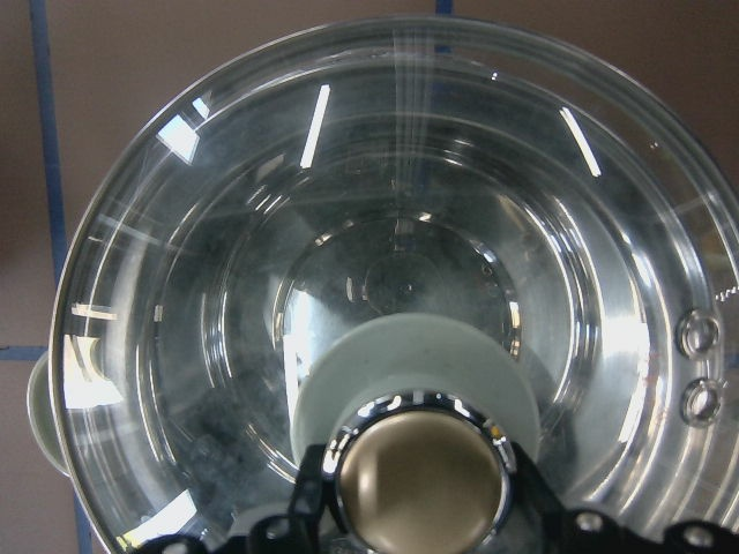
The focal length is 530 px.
Question: Determine the additional camera distance of the spot at [240, 170] over the spot at [583, 526].
1) 60mm
2) 119mm
Answer: 2

Question: Depth to the spot at [163, 346], please.
1) 464mm
2) 230mm
3) 937mm
4) 1892mm
Answer: 2

Question: If I'm looking through this camera, how far away is the spot at [524, 440]?
1) 167mm
2) 356mm
Answer: 1

Question: quick q: the spot at [400, 507] under 60mm from the cam?
1) No
2) Yes
Answer: 1

